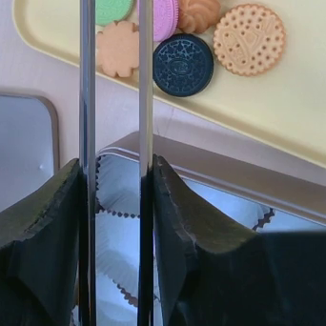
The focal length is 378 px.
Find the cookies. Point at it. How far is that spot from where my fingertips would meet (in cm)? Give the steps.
Where the fingertips would meet: at (117, 166), depth: about 14.9 cm
Cookies: at (249, 38), depth: about 25.7 cm
Forward = object depth - fingertip depth = 25.7 - 14.9 = 10.8 cm
Right of the fingertips: about 8.6 cm
Down from the fingertips: about -7.3 cm
Straight-line distance = sqrt(forward^2 + right^2 + down^2) = sqrt(10.8^2 + 8.6^2 + (-7.3)^2) = 15.6 cm
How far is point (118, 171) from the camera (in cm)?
28.0
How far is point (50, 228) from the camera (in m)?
0.080
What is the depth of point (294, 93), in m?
0.261
